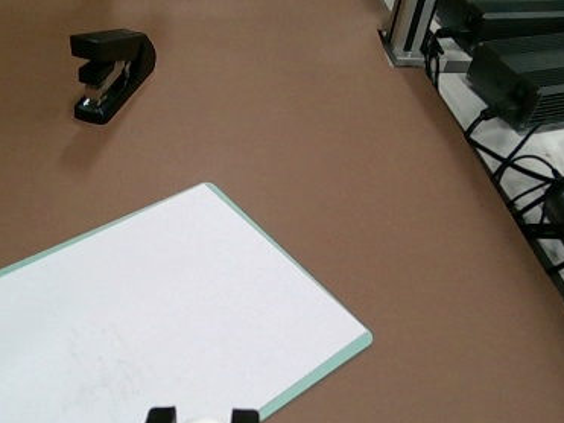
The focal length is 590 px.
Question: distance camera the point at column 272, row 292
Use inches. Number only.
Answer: 18.7

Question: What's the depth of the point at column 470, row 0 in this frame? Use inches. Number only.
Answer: 32.9

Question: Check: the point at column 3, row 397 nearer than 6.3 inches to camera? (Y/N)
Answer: N

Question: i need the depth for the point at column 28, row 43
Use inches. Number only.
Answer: 28.3

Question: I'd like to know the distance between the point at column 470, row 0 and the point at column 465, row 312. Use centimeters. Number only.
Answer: 52.0

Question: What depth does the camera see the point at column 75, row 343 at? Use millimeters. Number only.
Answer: 414

